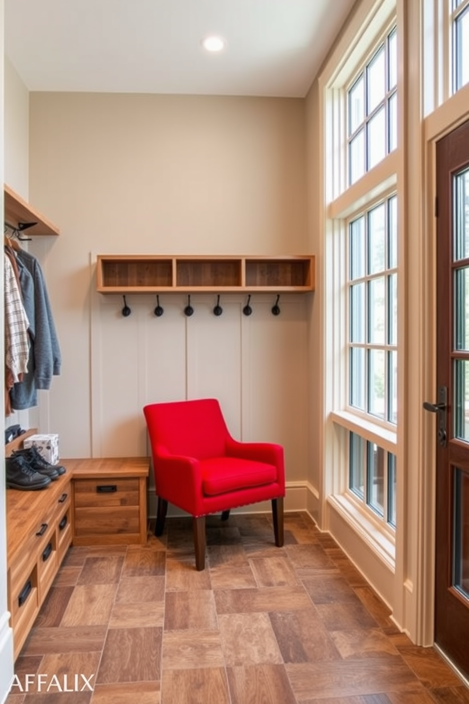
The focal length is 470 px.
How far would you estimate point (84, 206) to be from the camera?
10.8 ft

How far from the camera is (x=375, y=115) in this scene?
259cm

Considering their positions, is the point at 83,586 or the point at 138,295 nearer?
the point at 83,586

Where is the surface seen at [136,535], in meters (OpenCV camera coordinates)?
(-0.61, 1.14, 2.93)

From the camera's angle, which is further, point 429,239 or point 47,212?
point 47,212

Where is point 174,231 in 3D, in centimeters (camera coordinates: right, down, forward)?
(-43, -87, 336)

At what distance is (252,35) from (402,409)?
7.43ft

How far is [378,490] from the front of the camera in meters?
2.63

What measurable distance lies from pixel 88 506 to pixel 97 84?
279 cm

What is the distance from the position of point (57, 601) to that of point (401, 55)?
2.94m

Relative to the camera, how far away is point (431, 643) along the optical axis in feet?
6.27

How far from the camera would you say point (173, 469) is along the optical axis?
275cm

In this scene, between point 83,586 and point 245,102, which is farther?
point 245,102

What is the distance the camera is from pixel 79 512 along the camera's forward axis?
290cm

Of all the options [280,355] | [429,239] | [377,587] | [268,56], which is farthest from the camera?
[280,355]

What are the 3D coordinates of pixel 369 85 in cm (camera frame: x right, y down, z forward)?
(77, -152, 269)

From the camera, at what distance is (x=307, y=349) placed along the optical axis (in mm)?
3471

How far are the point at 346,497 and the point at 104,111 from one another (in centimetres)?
310

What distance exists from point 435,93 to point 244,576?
95.9 inches

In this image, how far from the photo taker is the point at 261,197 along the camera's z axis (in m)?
3.43

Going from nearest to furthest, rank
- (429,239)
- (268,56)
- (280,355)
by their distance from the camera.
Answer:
(429,239) → (268,56) → (280,355)

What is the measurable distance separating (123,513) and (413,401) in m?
1.91

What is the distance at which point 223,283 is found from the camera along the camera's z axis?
3.37m
